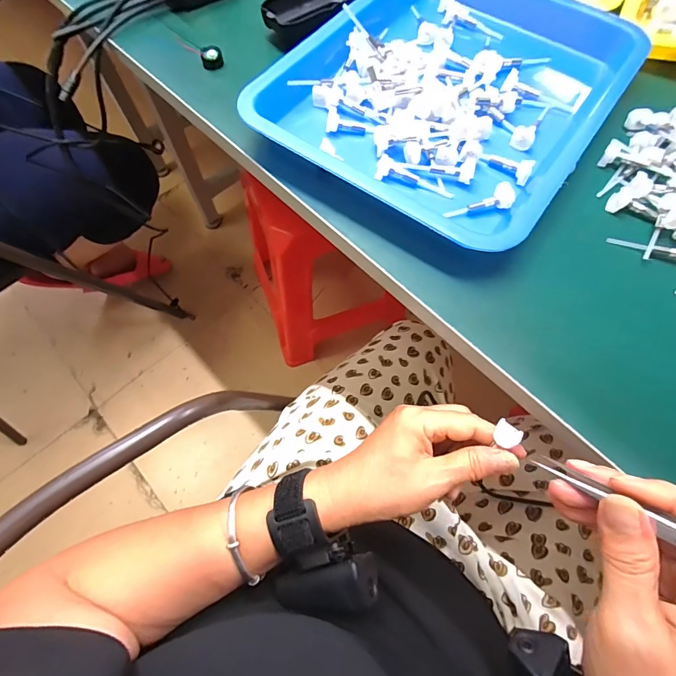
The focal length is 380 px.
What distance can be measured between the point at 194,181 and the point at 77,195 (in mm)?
518

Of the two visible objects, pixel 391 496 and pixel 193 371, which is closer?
pixel 391 496

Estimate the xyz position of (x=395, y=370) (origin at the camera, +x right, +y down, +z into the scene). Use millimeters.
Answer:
(77, 43, 511)

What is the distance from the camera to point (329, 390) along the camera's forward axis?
1.649 feet

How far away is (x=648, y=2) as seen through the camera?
1.330ft

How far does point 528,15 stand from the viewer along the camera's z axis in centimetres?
40.0

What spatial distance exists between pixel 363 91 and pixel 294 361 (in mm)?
745

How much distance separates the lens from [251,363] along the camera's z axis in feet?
3.590

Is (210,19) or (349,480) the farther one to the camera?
(210,19)

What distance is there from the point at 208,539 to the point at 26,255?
2.552 feet

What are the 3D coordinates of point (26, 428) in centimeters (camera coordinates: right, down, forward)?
(-83.1, 24.2, 101.3)

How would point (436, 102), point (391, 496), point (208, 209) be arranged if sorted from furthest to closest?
point (208, 209) > point (436, 102) > point (391, 496)

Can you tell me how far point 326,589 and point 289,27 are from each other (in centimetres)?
50.9

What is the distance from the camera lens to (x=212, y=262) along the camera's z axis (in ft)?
4.212

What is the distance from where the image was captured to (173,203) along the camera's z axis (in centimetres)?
131.5

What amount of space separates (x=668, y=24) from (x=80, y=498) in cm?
127.3

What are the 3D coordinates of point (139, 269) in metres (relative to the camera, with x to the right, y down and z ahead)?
(-0.558, -0.192, 1.066)

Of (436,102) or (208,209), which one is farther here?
(208,209)

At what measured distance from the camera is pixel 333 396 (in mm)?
486

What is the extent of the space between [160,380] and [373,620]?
947mm

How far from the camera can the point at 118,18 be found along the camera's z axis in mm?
399

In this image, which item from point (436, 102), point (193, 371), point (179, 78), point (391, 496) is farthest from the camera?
point (193, 371)

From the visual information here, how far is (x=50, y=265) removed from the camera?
0.807 metres
